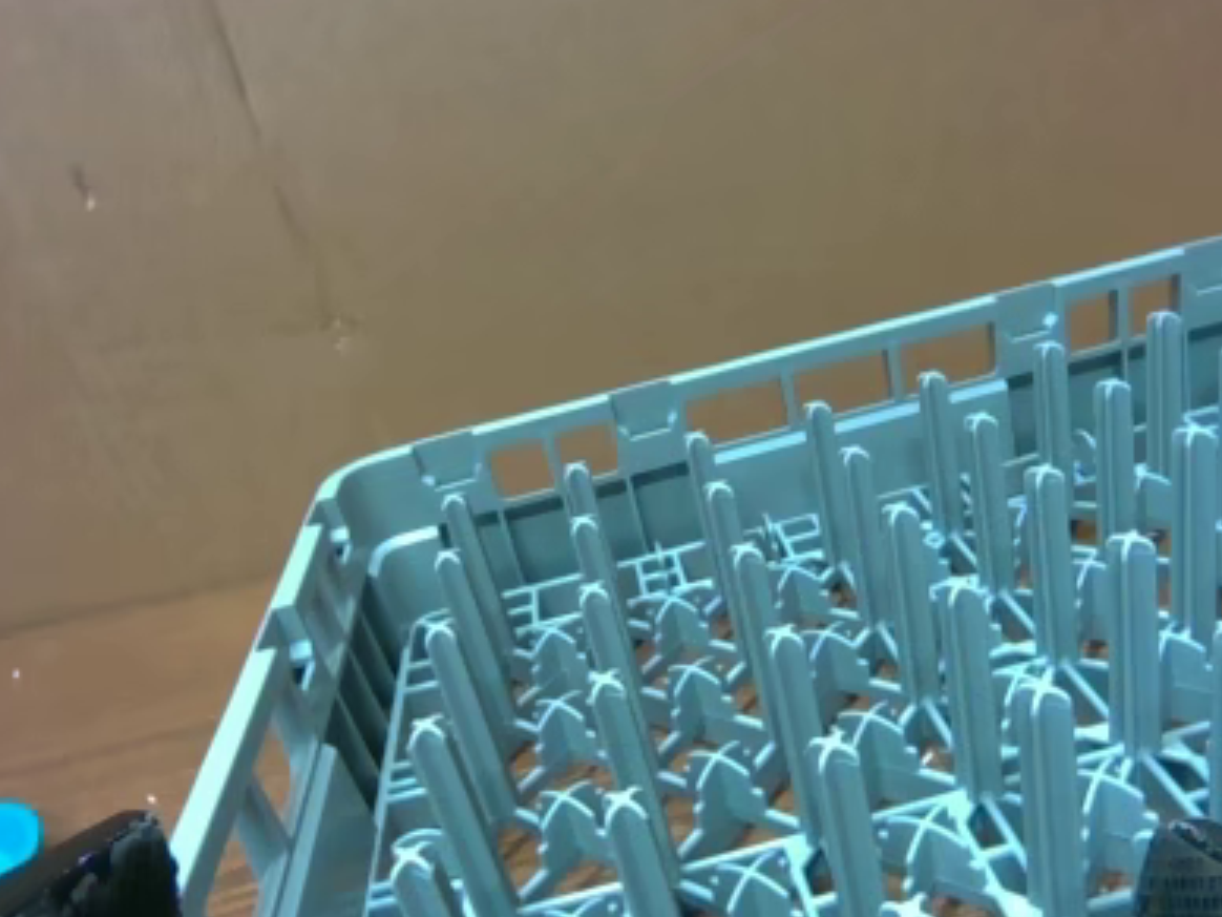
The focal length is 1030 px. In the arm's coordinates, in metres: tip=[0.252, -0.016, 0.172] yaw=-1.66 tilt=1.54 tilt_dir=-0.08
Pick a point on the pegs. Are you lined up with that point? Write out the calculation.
Pegs: pixel (921, 786)
Going straight down, the gripper lands: below the picture
Error right in the picture: about 0.048 m
Error up in the picture: about 0.189 m
Picture right, in the arm's axes = (cos(yaw), sin(yaw)) = (cos(-1.66), sin(-1.66)) = (-0.089, -0.996)
Picture up, in the arm's axes = (-sin(yaw), cos(yaw)) = (0.996, -0.089)
Move = error right * picture right + error up * picture up = 0.048 * (-0.089, -0.996) + 0.189 * (0.996, -0.089) = (0.184, -0.065) m
Goal = tip + move = (0.252, -0.016) + (0.184, -0.065) = (0.436, -0.081) m
Length of the move = sqrt(0.184^2 + (-0.065)^2) = 0.195 m
Lined up (within 0.02 m)? 0.195 >= 0.02, so no
